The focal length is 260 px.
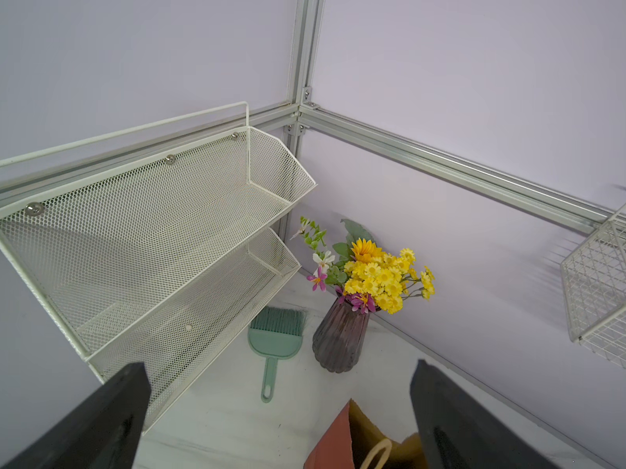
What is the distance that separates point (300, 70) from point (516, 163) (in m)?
0.386

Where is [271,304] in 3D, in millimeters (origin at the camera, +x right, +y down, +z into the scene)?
(-107, 163, 649)

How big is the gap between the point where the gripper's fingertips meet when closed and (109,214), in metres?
0.299

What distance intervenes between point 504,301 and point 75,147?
682 mm

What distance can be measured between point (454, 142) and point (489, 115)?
5.4 cm

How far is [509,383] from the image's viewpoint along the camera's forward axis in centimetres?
58.9

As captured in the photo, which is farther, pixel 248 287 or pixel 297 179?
pixel 248 287

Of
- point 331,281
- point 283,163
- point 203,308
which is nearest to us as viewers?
point 283,163

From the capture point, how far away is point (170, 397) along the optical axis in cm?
35.8

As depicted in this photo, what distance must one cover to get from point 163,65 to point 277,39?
0.720 feet

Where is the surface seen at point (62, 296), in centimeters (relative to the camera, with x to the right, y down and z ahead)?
(-27.3, 6.3, 26.3)

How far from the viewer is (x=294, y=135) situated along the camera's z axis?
56.7cm

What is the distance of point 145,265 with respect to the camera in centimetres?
33.5

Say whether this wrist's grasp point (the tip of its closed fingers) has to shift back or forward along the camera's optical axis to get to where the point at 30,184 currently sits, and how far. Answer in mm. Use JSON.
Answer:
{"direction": "forward", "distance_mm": 123}

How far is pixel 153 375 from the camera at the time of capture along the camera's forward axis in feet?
1.226

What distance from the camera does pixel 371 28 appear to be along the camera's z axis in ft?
1.427

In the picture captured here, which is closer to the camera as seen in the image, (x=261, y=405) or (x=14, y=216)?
(x=14, y=216)

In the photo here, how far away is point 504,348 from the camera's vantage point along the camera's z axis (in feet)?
1.843

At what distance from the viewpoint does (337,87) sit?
505 millimetres

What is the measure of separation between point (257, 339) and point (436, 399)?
21.29 inches

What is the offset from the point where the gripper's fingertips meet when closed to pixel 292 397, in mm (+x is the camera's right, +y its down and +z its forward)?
(-33, 246, 416)

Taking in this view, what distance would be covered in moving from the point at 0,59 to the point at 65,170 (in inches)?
3.52

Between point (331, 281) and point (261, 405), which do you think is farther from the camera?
point (261, 405)

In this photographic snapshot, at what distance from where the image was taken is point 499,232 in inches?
18.57

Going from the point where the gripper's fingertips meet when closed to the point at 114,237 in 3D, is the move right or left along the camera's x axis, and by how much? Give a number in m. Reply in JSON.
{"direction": "left", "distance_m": 0.229}

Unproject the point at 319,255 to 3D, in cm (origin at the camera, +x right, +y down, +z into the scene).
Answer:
(0.8, 3.1, 42.5)

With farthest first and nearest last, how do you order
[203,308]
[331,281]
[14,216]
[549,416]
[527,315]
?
[549,416], [527,315], [203,308], [331,281], [14,216]
